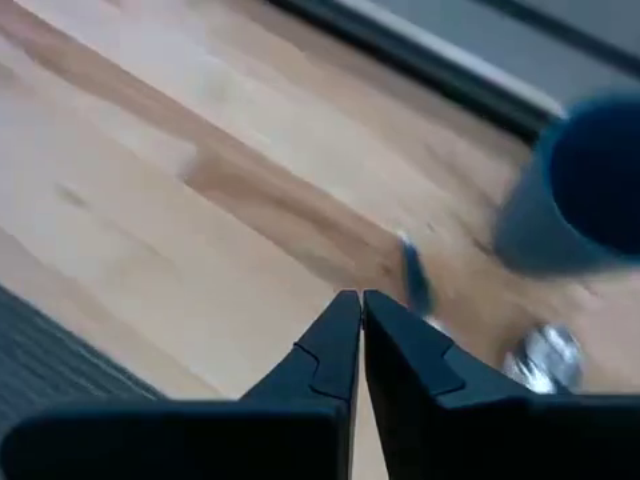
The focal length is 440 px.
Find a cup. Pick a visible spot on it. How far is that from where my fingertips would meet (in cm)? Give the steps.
Where the fingertips would meet: pixel (372, 313), depth ≈ 10.9 cm
Cup: pixel (619, 202), depth ≈ 23.8 cm
Ahead = object depth - fingertip depth = 23.8 - 10.9 = 12.9 cm
Right of the fingertips ≈ 14.9 cm
Down from the fingertips ≈ -3.9 cm
Straight-line distance = √(ahead² + right² + down²) = √(12.9² + 14.9² + (-3.9)²) = 20.1 cm
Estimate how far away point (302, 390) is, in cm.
6.1
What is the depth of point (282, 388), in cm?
6.1
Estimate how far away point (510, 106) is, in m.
0.30
